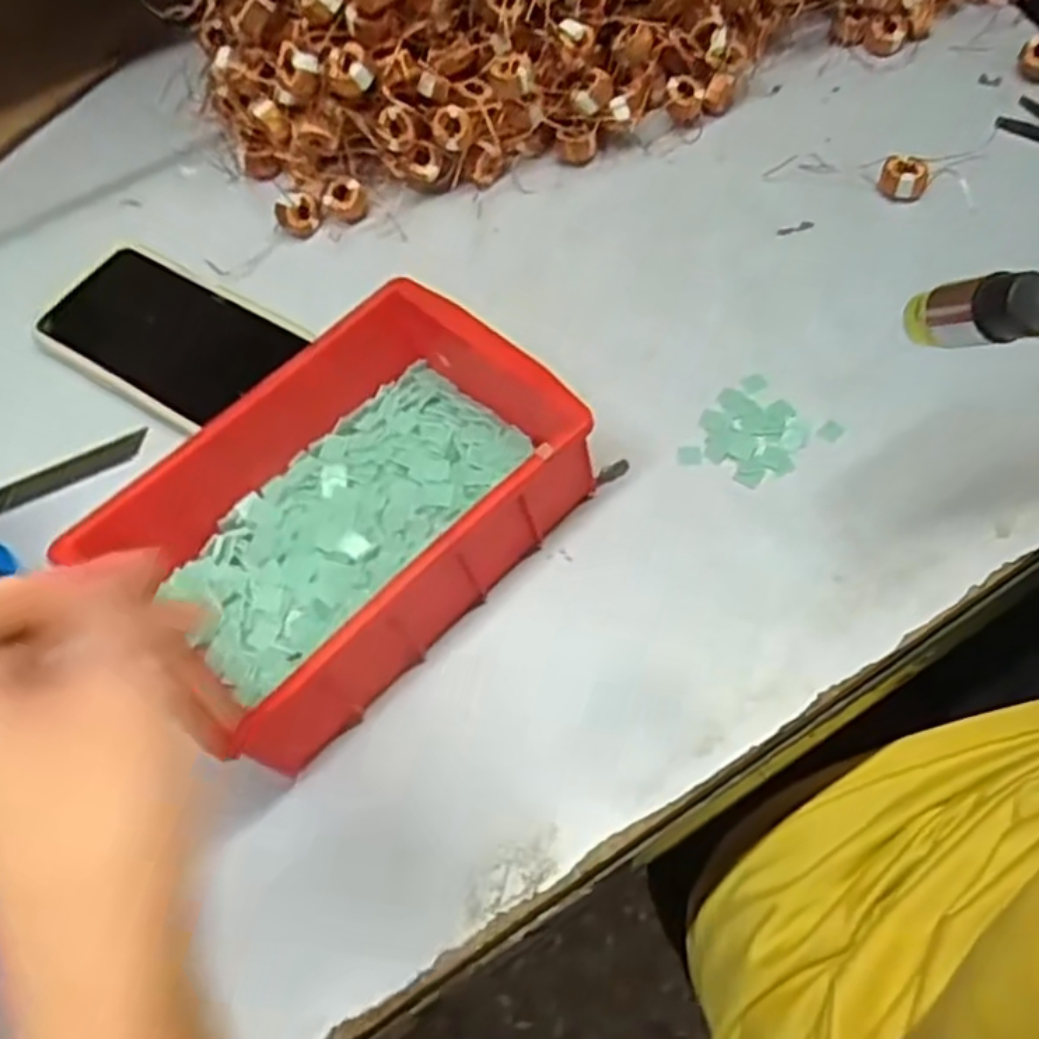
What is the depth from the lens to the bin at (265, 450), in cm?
40.5
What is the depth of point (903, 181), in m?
0.495
